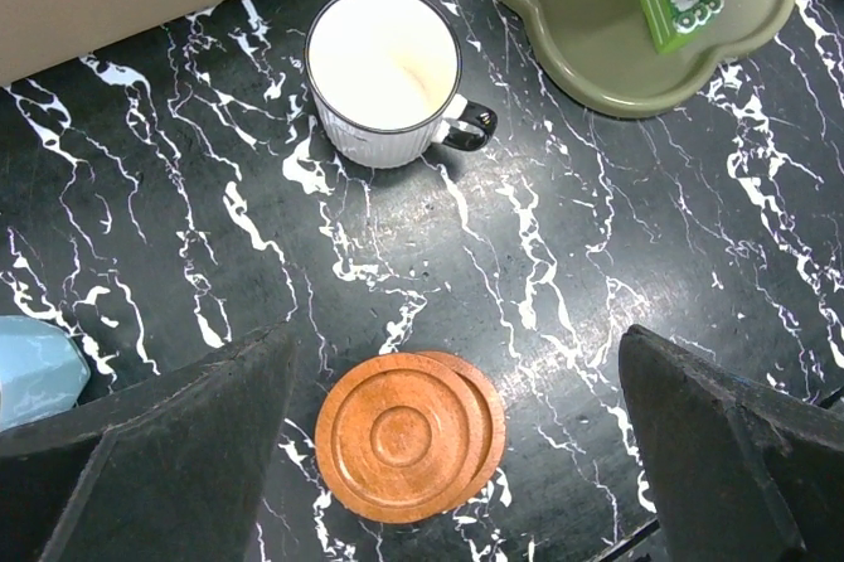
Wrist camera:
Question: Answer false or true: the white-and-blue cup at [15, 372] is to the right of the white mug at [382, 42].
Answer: False

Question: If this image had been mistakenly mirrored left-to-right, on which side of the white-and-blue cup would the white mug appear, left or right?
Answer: Left

